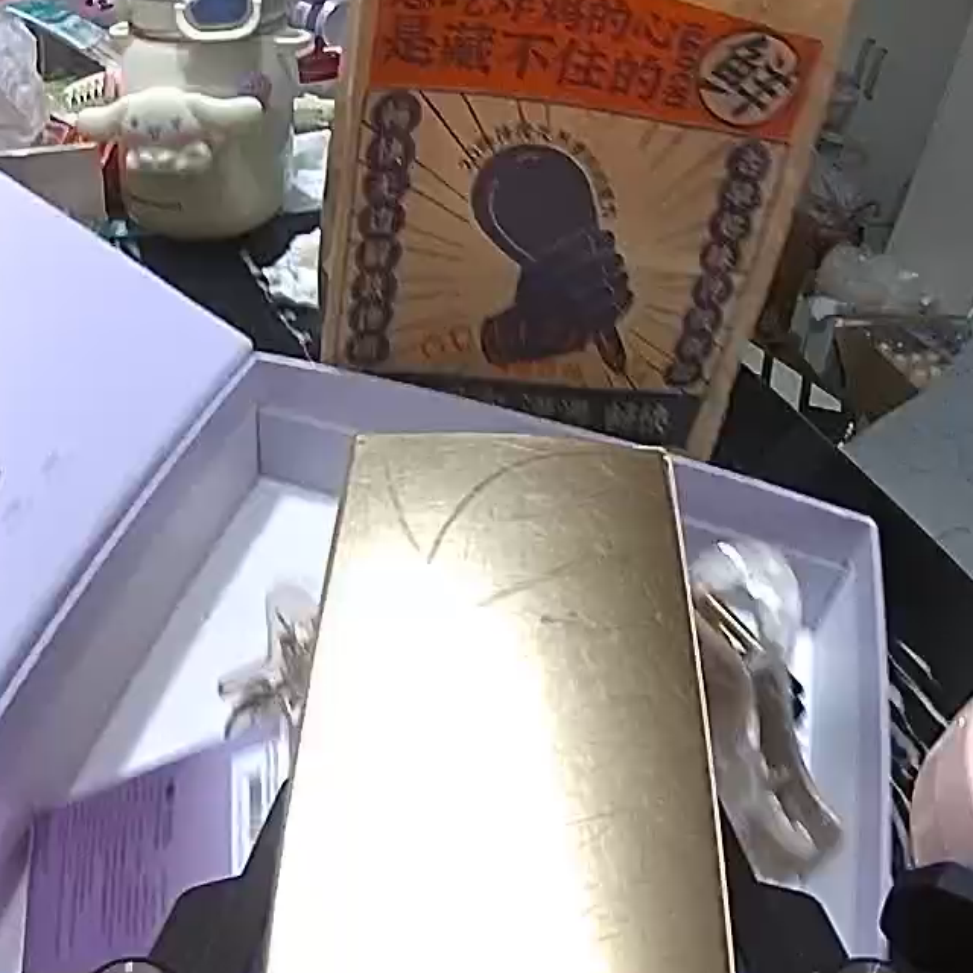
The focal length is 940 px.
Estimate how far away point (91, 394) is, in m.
0.26
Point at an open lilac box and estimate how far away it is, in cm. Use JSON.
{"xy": [864, 690], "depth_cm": 25.9}
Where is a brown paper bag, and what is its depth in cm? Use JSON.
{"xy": [586, 145], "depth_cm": 26.8}
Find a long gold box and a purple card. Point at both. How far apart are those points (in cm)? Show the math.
Long gold box: pixel (497, 829), depth ≈ 8.7 cm
Purple card: pixel (126, 859), depth ≈ 20.2 cm
Difference in the image plane ≈ 9.7 cm
Depth difference = 20.2 − 8.7 = 11.5 cm
Straight-line distance = √(difference in the image plane² + depth difference²) = √(9.7² + 11.5²) = 15.0 cm
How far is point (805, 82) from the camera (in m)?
0.25
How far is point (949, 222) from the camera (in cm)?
150.1
